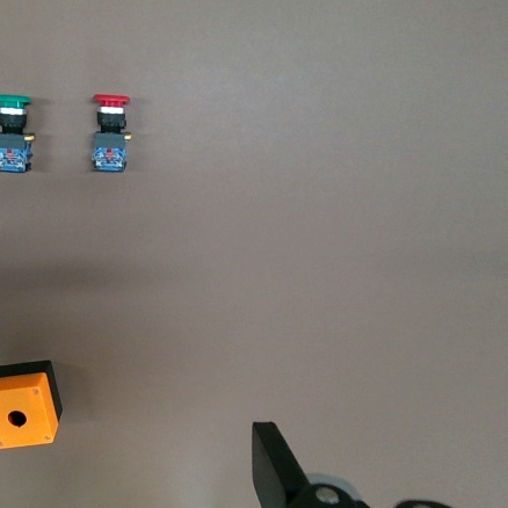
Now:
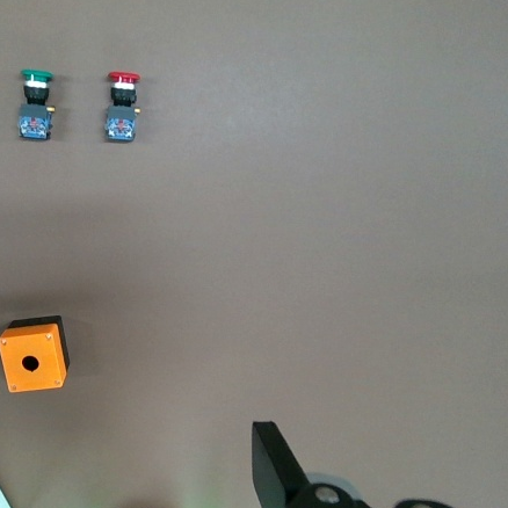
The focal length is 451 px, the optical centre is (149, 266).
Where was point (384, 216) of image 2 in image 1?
[410, 246]
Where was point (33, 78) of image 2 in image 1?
[6, 104]
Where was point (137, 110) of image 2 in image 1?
[127, 137]
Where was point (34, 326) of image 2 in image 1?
[20, 376]
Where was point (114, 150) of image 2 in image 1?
[103, 180]
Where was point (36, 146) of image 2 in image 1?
[15, 179]
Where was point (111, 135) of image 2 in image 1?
[99, 165]
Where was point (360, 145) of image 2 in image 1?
[383, 168]
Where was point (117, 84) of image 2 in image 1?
[104, 108]
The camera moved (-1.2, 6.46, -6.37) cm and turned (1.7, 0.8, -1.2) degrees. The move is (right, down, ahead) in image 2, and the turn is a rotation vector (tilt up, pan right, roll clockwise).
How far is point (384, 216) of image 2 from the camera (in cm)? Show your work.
In image 1: (410, 246)
Lens distortion: small
Corrected for the turn = (410, 246) rotated by (-1.7, -0.8, 1.2) degrees = (402, 265)
Shift in y = 265 - 216 = 49 px
Pixels from centre = 265 - 266 = -1 px
Depth = (focal length * move down - pixels from centre * move ahead) / shift = (451 * 6.46 - (-1) * (-6.37)) / 49 = (2913.46 - 6.37) / 49 = 2907.09 / 49 = 59.3 cm
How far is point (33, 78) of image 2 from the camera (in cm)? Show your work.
In image 1: (6, 104)
Lens distortion: small
Corrected for the turn = (6, 104) rotated by (-1.7, -0.8, 1.2) degrees = (4, 115)
Shift in y = 115 - 78 = 37 px
Pixels from centre = 115 - 266 = -151 px
Depth = (focal length * move down - pixels from centre * move ahead) / shift = (451 * 6.46 - (-151) * (-6.37)) / 37 = (2913.46 - 961.87) / 37 = 1951.59 / 37 = 52.7 cm
